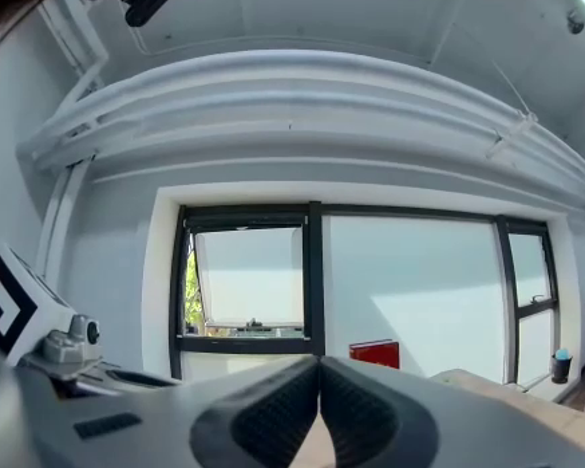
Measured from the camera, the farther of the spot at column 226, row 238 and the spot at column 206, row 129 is the spot at column 226, row 238.
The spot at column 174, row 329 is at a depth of 43.3 inches.
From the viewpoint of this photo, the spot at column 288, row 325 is 53.8 inches away.
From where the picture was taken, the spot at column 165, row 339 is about 40.5 inches away.
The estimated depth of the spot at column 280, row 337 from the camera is 43.0 inches.
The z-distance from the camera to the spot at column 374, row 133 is 39.0 inches.
